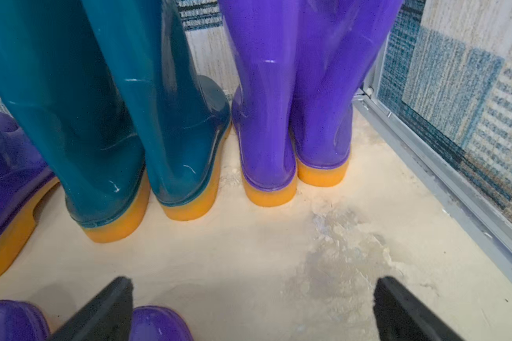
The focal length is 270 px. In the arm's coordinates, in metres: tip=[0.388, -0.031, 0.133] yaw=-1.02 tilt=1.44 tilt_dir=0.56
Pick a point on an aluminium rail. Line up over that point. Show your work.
Aluminium rail: at (489, 209)
Where the gripper would land: below the image
Offset right in the image ≈ 0.241 m
Offset up in the image ≈ 0.154 m
Image right, in the arm's axes = (cos(yaw), sin(yaw)) = (cos(-1.02), sin(-1.02)) = (0.523, -0.852)
Image up, in the arm's axes = (-sin(yaw), cos(yaw)) = (0.852, 0.523)
Move = offset right × image right + offset up × image up = 0.241 × (0.523, -0.852) + 0.154 × (0.852, 0.523) = (0.257, -0.125) m
Target = tip + move = (0.388, -0.031) + (0.257, -0.125) = (0.645, -0.156) m
Length of the move = √(0.257² + (-0.125)²) = 0.286 m
Lined up before the move (within 0.02 m)? 0.286 ≥ 0.02, so no
